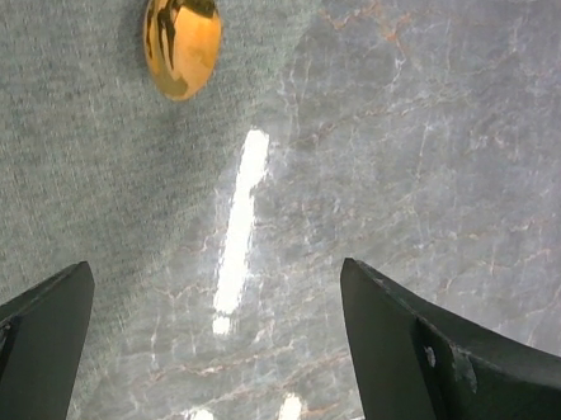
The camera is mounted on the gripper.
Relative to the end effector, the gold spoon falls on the left.
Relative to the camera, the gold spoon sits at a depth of 22 centimeters.
